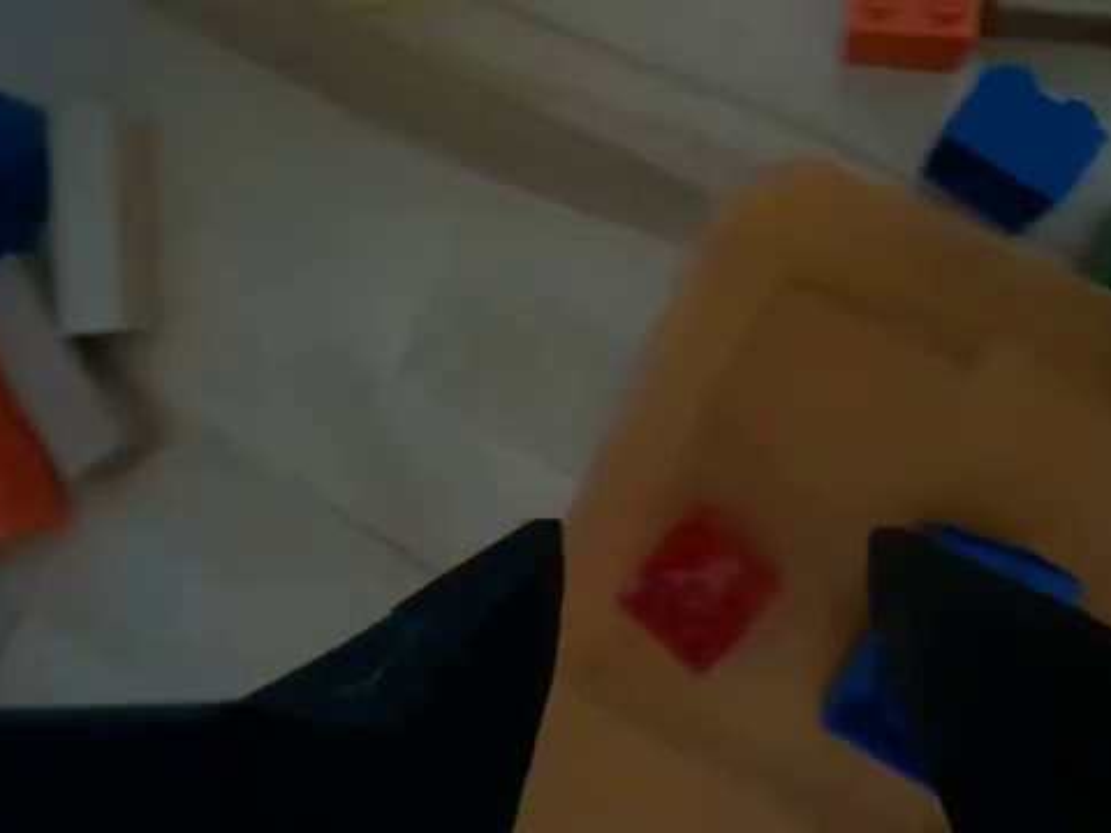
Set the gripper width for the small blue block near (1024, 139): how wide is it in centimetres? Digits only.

3

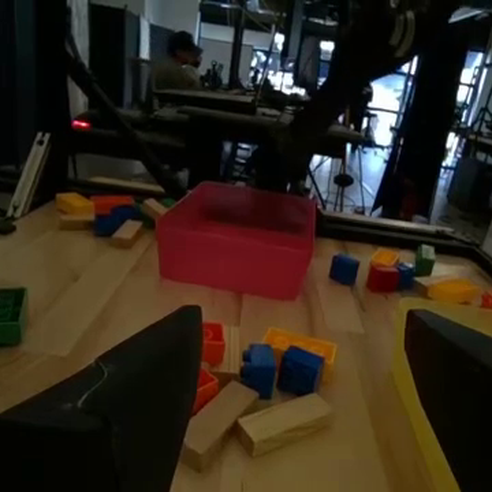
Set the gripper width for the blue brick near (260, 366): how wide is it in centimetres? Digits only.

3

